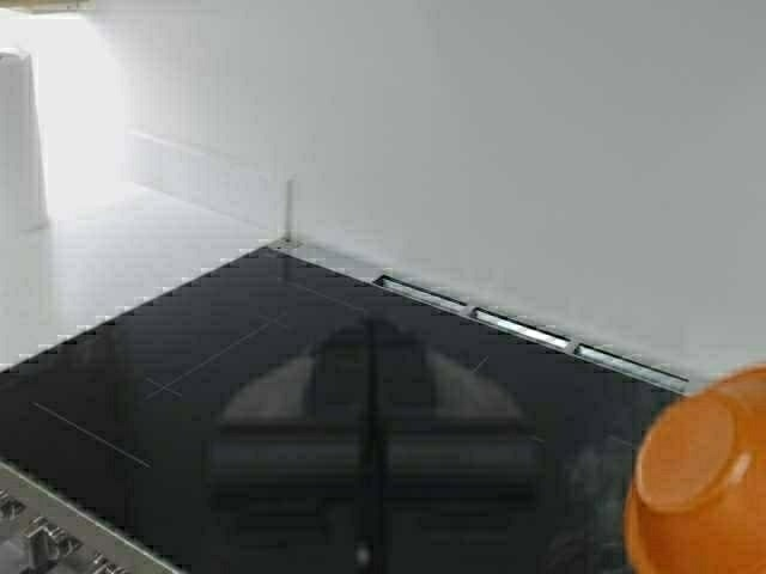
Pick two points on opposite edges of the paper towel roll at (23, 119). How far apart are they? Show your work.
Physical span ≈ 24.4 cm
Opposite edges: (23, 52), (23, 230)
Apparent span = 230 − 52 = 178 px
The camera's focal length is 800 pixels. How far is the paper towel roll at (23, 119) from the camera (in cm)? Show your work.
Depth = focal length × physical span ÷ apparent span = 800 × 24.4 ÷ 178 = 109.7 cm
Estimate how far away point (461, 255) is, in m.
1.063
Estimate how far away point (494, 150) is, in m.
0.985
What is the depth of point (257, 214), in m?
1.203
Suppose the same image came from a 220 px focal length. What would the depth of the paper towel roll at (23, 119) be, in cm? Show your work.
Depth = focal length × physical span ÷ apparent span = 220 × 24.4 ÷ 178 = 30.2 cm
